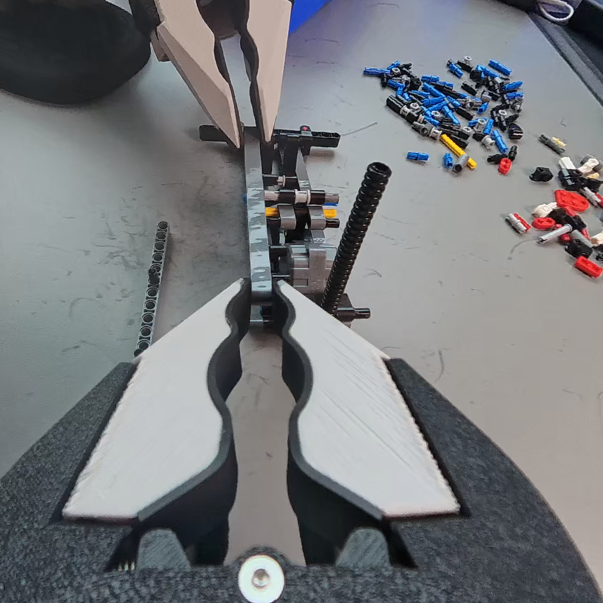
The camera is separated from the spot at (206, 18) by 9.8 in.
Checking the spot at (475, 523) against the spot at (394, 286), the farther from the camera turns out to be the spot at (394, 286).
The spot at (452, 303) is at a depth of 10.1 in.
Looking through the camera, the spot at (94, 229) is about 9.2 in away.
